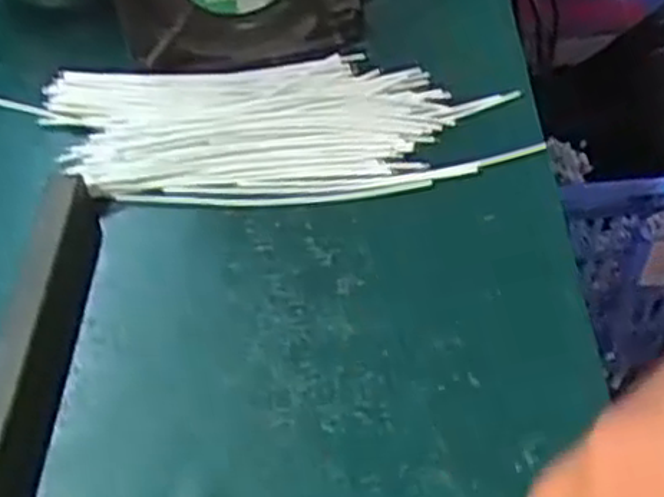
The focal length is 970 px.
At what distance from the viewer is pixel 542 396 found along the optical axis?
351 mm

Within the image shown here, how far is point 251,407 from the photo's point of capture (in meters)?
0.36

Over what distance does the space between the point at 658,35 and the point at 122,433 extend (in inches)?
44.10

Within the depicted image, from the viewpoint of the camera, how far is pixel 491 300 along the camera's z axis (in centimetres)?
38.5

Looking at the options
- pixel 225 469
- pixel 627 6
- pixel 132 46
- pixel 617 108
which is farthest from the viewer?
pixel 627 6

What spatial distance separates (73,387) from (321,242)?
11.7 centimetres

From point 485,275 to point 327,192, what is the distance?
88 millimetres

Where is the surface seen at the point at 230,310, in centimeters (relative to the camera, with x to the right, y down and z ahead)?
(-4.1, 2.5, 39.4)

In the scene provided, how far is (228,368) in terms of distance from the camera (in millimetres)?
375

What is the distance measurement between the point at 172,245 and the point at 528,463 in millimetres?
181

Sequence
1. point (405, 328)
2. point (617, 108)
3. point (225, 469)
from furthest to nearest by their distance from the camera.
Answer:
point (617, 108) → point (405, 328) → point (225, 469)

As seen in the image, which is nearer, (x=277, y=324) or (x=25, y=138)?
(x=277, y=324)

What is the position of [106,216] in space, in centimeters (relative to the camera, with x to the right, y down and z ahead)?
(-10.2, -1.4, 44.6)

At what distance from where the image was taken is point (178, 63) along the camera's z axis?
497 millimetres

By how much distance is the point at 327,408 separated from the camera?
1.177 feet

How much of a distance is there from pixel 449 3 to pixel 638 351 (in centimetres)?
62.1

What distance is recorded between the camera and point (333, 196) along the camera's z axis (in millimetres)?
438

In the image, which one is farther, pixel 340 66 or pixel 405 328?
pixel 340 66

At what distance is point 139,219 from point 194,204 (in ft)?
0.08

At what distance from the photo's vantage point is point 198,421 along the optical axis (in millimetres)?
358

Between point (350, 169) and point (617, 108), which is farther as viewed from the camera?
point (617, 108)

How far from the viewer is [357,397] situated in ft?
1.19

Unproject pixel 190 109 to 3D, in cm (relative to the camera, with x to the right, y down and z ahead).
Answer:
(-6.7, -6.6, 46.6)
